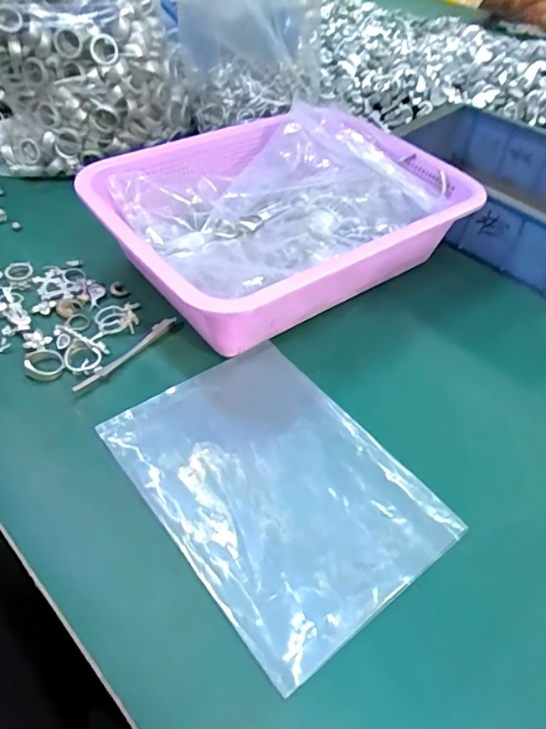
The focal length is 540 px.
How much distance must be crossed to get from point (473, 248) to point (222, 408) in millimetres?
309

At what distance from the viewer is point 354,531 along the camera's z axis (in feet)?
1.058

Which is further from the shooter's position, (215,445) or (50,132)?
(50,132)

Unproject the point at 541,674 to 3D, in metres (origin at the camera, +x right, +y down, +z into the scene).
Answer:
(0.141, 0.162, 0.282)

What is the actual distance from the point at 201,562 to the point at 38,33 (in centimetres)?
48.1

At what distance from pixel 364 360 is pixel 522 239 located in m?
0.199

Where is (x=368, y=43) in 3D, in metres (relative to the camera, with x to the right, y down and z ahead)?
(0.154, -0.517, 0.869)

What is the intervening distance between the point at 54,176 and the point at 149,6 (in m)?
0.194

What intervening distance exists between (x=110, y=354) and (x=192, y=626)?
0.681 ft

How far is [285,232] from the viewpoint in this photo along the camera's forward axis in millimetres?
460

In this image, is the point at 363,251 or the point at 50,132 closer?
the point at 363,251

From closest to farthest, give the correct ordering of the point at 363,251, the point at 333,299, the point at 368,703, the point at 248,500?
the point at 368,703, the point at 248,500, the point at 363,251, the point at 333,299

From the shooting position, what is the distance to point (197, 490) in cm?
33.6

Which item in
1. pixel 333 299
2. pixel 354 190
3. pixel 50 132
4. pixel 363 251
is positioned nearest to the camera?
pixel 363 251

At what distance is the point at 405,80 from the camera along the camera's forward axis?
0.740 meters

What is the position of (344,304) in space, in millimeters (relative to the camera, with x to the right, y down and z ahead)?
(62, -52, 467)

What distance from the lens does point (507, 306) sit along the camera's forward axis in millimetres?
492

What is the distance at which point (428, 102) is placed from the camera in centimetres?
70.5

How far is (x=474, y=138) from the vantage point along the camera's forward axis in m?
0.627

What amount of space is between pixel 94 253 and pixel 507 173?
469mm

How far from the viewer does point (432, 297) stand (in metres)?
0.488

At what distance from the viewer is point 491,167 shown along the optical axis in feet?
2.061
